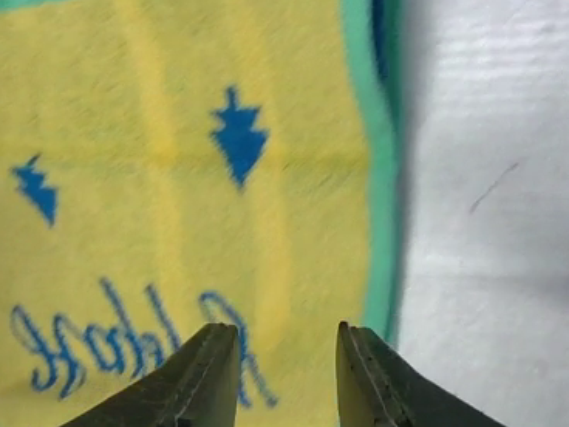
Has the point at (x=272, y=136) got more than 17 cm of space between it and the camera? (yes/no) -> yes
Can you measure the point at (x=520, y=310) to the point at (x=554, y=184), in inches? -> ~1.7 in
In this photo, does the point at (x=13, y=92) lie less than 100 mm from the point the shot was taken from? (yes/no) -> no
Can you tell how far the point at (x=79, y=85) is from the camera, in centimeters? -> ~27.4 cm
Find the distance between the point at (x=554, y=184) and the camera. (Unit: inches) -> ~7.4 in
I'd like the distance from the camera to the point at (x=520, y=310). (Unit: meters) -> ~0.198 m
